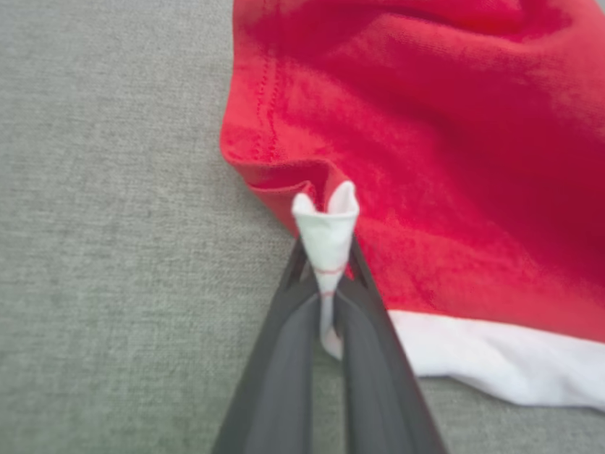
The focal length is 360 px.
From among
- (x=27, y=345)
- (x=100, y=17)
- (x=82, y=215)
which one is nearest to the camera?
(x=27, y=345)

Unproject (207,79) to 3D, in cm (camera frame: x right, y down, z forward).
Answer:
(-4.3, -6.7, 16.1)

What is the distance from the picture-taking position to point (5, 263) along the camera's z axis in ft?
0.349

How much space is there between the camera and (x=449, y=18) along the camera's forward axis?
10.0cm

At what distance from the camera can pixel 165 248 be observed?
4.54 inches

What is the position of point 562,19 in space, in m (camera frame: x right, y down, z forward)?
(0.071, -0.057, 0.088)

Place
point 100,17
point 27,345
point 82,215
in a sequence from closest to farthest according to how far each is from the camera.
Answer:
point 27,345 < point 82,215 < point 100,17

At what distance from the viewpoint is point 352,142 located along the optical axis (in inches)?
4.82

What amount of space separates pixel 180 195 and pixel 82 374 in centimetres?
5.9

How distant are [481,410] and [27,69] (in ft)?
0.706

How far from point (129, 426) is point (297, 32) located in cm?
12.4

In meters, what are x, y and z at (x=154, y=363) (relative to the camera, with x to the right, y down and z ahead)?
(-0.039, 0.036, 0.099)

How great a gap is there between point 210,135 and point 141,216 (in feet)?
0.141

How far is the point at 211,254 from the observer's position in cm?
11.7

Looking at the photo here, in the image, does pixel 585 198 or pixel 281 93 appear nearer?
pixel 585 198

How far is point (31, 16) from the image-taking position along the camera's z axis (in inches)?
7.07

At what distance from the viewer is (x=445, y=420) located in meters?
0.100

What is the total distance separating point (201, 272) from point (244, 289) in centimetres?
1.4

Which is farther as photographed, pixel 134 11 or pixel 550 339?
pixel 134 11

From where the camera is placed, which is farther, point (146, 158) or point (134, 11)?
point (134, 11)

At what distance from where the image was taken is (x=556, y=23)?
0.089 m

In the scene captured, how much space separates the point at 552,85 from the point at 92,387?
0.465 feet

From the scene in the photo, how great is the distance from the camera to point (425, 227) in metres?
0.119
